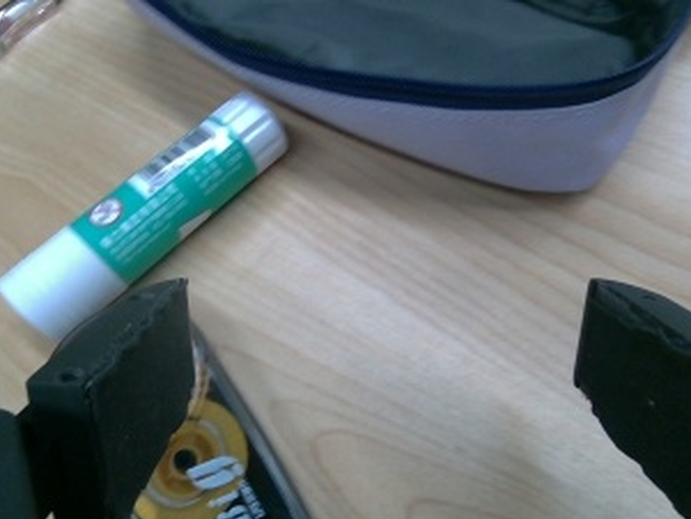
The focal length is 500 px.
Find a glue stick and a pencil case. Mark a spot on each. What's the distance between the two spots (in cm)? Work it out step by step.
Glue stick: pixel (86, 265), depth ≈ 14.3 cm
Pencil case: pixel (485, 111), depth ≈ 13.2 cm
Difference across the image ≈ 11.9 cm
Depth difference = 14.3 - 13.2 = 1.1 cm
Straight-line distance = sqrt(difference across the image^2 + depth difference^2) = sqrt(11.9^2 + 1.1^2) = 12.0 cm
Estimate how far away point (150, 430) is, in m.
0.078
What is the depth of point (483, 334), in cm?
14.2
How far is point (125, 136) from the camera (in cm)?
19.9
